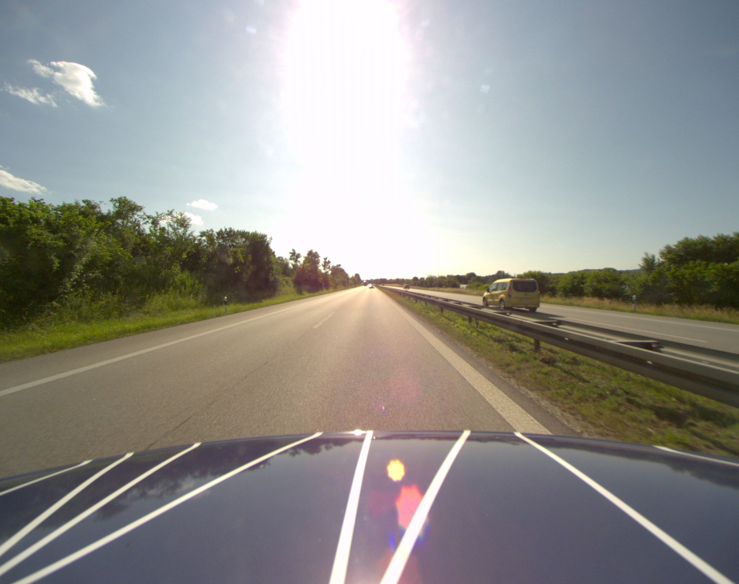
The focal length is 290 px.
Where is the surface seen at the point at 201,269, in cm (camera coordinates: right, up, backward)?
(-1653, 224, -2822)

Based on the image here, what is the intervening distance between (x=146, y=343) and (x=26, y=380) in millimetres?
3575

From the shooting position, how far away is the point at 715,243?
234ft

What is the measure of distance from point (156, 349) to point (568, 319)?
15361mm

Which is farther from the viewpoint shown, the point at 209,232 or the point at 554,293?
the point at 209,232

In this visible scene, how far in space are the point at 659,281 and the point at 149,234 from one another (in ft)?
137

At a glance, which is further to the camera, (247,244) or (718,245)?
(718,245)

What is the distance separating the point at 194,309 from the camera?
63.0 feet

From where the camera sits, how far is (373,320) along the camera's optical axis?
1306cm

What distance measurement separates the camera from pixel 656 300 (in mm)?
25501

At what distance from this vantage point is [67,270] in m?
11.4

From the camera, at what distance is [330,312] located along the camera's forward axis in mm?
17192

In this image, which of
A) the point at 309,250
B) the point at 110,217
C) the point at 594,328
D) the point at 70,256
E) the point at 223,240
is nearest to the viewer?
the point at 594,328

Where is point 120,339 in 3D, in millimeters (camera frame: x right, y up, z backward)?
(-8564, -1638, -9910)

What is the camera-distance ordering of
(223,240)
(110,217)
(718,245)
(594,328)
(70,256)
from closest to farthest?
(594,328) → (70,256) → (110,217) → (223,240) → (718,245)

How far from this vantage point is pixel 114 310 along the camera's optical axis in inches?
529

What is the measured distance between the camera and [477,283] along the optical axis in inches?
2837

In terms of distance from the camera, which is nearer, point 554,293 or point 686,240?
point 554,293

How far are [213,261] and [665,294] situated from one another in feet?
137

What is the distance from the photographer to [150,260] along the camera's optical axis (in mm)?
21270

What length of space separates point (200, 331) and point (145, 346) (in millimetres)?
2577

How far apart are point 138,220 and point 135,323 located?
11.7 meters

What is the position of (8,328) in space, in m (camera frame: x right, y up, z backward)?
(-12.09, -1.21, -9.65)
